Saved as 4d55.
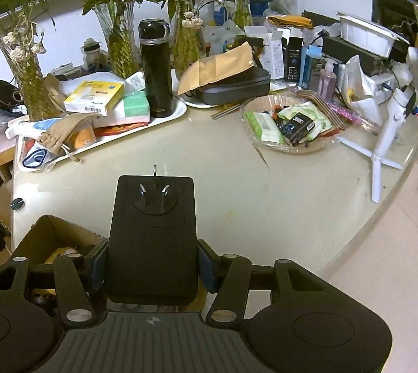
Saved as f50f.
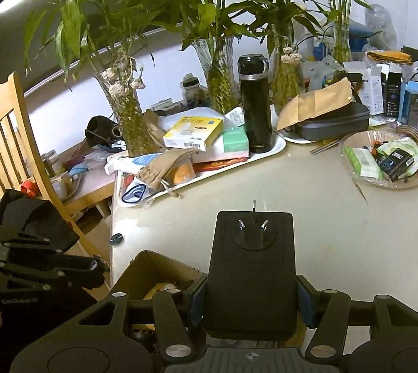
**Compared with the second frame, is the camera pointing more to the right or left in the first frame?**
right

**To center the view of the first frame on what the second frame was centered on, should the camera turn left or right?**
left

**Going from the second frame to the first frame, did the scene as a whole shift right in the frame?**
no

